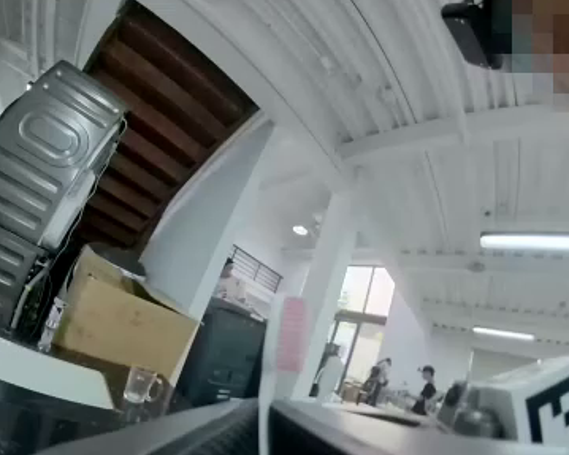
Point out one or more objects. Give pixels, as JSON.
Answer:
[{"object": "pink toothbrush", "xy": [290, 333]}]

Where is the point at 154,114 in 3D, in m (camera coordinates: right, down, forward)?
(-1.073, -1.015, 1.861)

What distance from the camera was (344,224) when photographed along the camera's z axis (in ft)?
6.98

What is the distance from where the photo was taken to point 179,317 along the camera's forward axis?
934 millimetres

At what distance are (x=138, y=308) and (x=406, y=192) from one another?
2.58m

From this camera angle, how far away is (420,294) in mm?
4182

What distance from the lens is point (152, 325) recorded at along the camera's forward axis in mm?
845

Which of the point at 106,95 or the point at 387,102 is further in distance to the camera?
the point at 387,102

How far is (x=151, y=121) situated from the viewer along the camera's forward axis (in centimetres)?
184.6

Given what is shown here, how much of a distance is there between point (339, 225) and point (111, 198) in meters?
2.40

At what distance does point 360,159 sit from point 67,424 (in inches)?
92.69

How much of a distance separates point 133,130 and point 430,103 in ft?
7.88

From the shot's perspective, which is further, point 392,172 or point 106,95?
point 392,172

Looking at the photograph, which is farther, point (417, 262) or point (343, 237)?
point (417, 262)

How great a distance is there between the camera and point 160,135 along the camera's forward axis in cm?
194.4

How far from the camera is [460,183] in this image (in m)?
2.06

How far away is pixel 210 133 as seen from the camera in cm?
203.9

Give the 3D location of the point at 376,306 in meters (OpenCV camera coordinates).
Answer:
(1.675, 1.359, 4.022)
